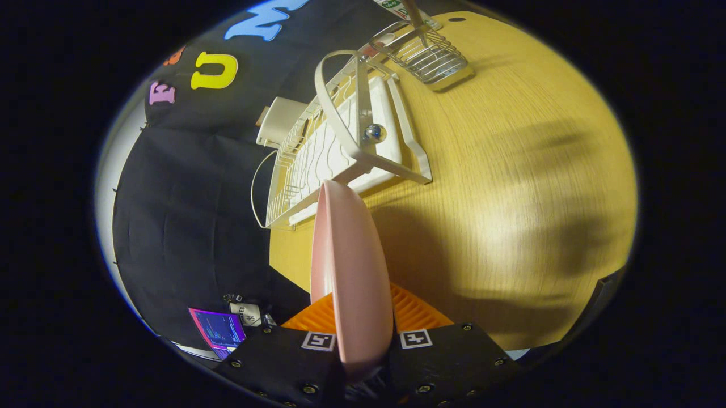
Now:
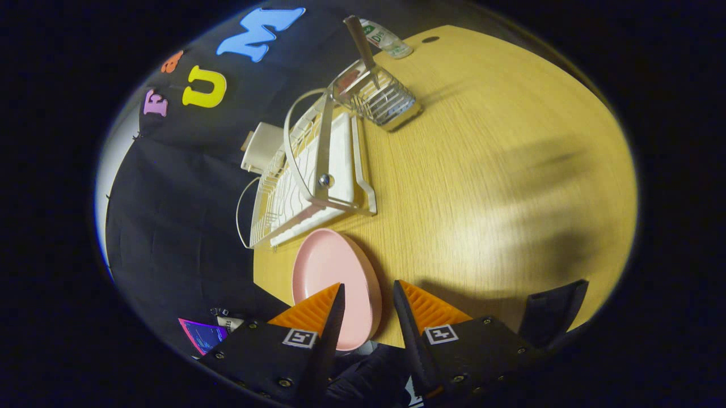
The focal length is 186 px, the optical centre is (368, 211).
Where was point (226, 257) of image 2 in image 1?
[240, 239]
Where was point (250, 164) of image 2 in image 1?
[266, 138]
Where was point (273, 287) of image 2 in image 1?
[291, 270]
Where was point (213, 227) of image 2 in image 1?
[227, 208]
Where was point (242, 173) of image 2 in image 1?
[257, 149]
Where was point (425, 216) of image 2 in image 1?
[502, 185]
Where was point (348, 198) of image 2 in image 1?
[395, 161]
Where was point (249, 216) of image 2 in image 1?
[266, 192]
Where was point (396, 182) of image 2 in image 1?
[457, 144]
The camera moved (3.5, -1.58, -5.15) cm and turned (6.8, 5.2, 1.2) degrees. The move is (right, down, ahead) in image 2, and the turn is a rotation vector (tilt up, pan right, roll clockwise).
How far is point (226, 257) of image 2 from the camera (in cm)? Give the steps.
In image 1: (240, 239)
Lens distortion: too large to triangulate
Depth ~ 87.9 cm
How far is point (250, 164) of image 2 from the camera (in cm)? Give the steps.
In image 1: (266, 138)
Lens distortion: too large to triangulate
Depth ~ 55.6 cm
